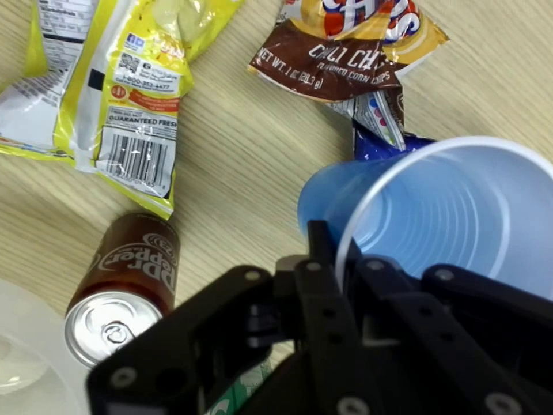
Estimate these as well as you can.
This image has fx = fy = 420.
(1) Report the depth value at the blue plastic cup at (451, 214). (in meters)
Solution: The camera is 0.200 m from the blue plastic cup at (451, 214).
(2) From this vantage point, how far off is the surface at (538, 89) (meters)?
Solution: The camera is 0.323 m from the surface at (538, 89).
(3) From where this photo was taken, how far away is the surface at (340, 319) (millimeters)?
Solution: It's 97 mm away.
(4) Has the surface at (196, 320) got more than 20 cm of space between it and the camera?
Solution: No
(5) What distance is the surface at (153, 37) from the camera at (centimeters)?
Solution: Around 22.8 cm.
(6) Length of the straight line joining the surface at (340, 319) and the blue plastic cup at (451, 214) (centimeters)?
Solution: approx 12.4 cm
